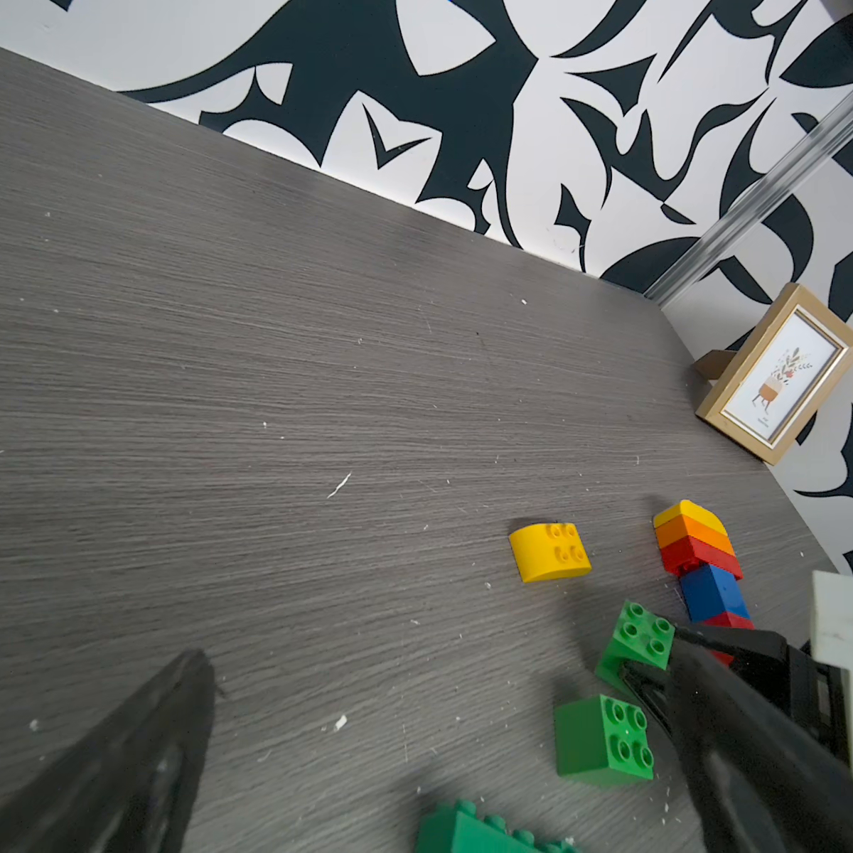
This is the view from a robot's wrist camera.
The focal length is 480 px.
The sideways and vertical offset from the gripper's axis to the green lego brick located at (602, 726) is 89mm to the right and 166mm down.
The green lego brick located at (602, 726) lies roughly 209mm from the fingertips.
